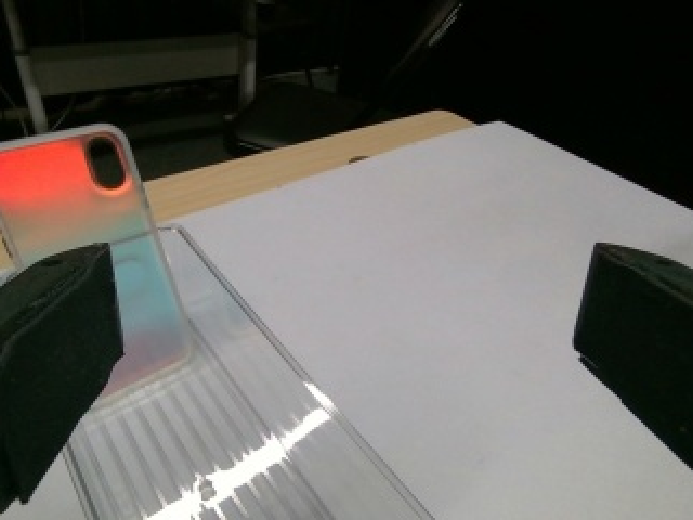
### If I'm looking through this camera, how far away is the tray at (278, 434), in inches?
10.5in or so.

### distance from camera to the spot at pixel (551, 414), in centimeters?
It's roughly 31.2cm from the lens.

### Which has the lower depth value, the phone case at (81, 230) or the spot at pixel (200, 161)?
The closer one is the phone case at (81, 230).

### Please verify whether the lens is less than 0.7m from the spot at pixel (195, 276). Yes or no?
Yes

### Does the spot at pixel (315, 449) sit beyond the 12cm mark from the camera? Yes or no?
Yes

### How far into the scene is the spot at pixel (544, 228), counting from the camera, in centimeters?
Looks like 48.6cm.

